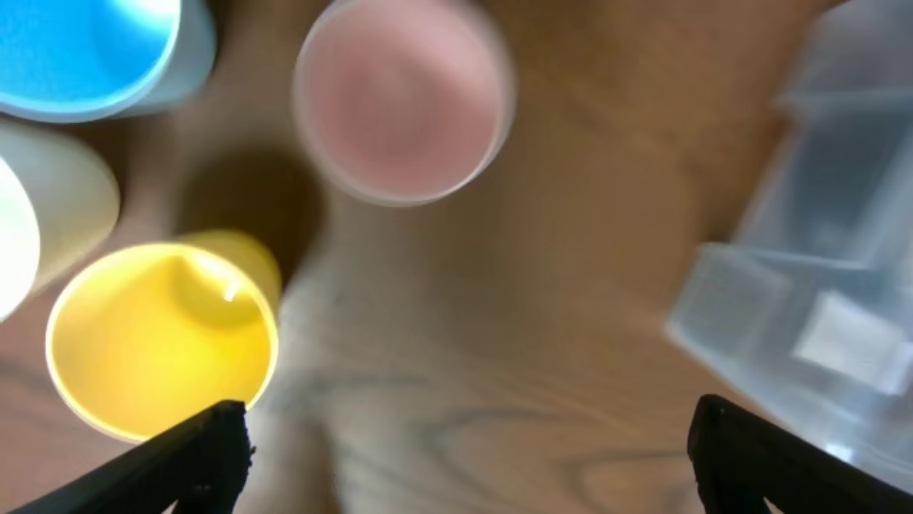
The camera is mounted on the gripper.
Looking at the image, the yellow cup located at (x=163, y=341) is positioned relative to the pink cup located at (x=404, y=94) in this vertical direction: down.
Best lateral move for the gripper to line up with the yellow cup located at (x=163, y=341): left.
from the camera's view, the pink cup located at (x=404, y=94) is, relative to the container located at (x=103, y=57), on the right.
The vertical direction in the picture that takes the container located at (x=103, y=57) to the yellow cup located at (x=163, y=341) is down.
